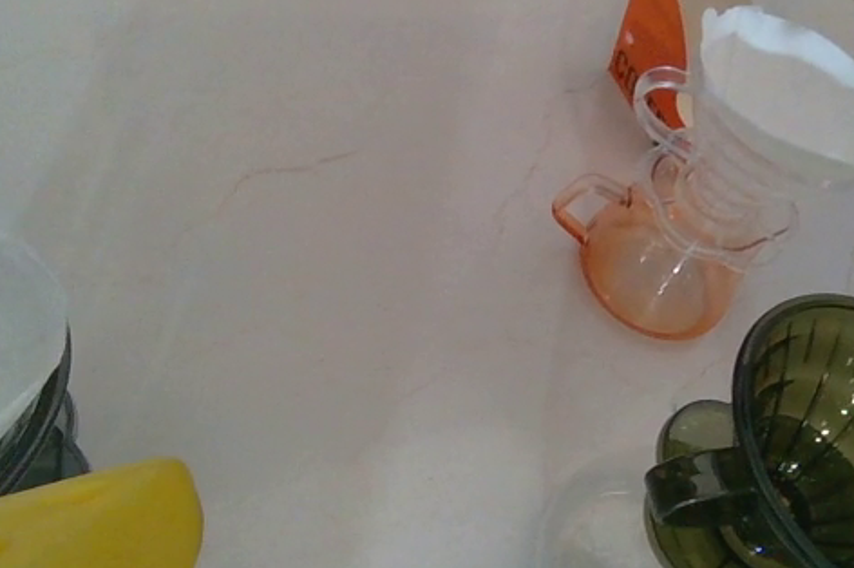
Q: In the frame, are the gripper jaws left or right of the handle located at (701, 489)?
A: left
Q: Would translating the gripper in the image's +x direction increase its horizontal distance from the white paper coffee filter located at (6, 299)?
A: yes
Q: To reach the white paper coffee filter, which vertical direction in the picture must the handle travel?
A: up
